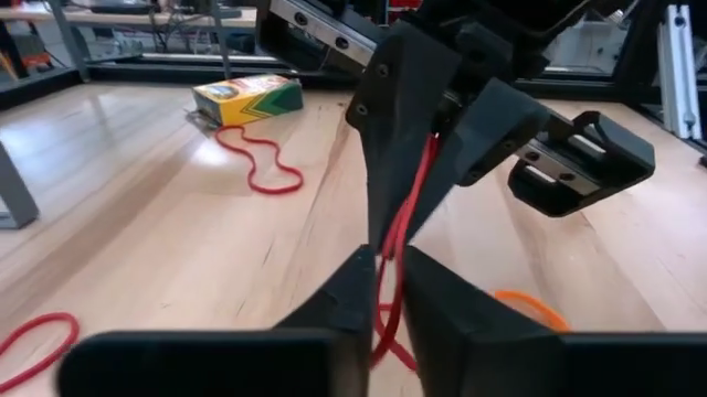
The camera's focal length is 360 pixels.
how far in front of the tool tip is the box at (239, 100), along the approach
27.6 centimeters

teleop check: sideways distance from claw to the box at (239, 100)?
left: 12.9 centimeters

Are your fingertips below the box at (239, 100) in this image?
yes

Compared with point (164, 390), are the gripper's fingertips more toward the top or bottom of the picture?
top

